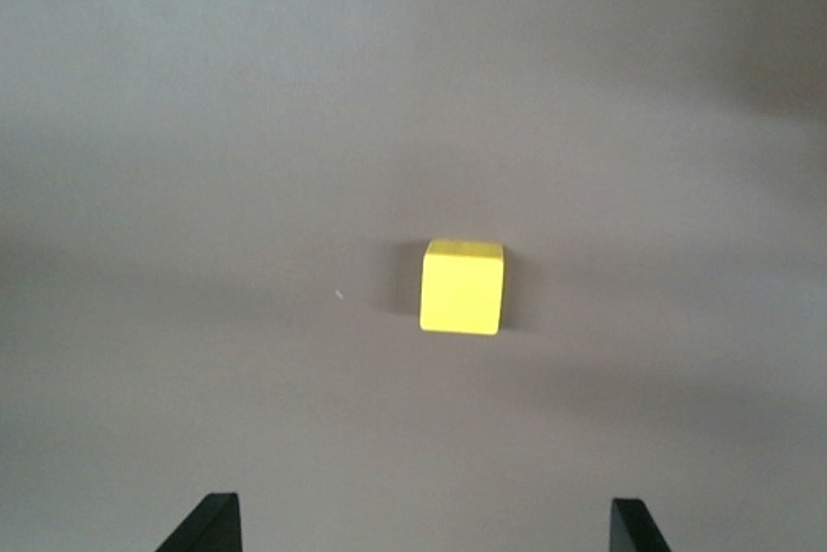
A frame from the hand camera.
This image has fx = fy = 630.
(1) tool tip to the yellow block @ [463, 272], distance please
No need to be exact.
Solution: 9 inches
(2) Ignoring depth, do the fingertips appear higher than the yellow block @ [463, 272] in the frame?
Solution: no
